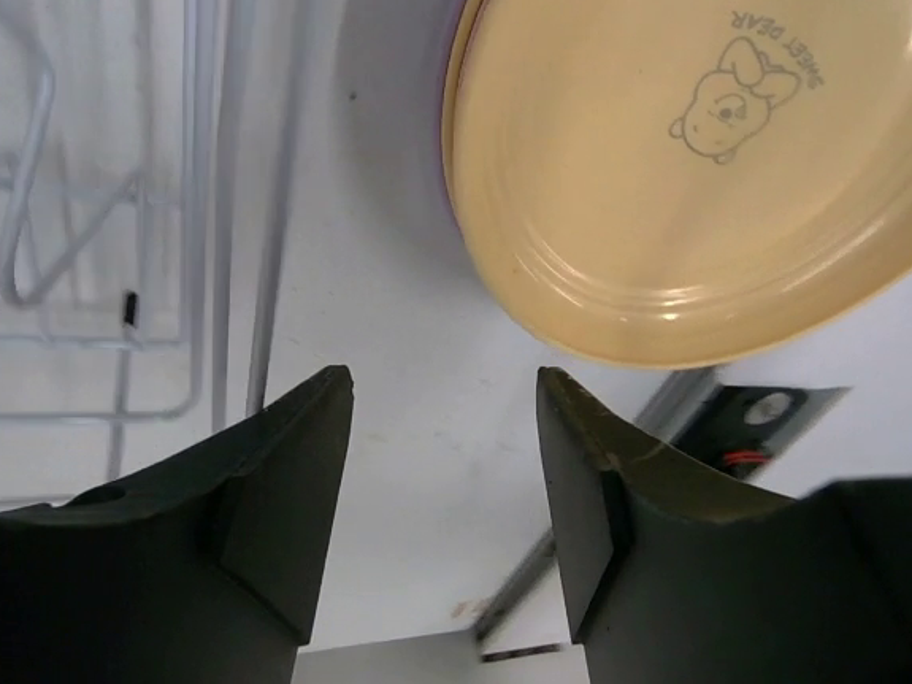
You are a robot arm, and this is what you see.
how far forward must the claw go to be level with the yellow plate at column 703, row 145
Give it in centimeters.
10.7 cm
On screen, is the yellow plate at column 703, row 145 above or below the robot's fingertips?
above
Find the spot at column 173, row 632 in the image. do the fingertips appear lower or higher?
higher
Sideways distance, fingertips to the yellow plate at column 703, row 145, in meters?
right by 0.094 m
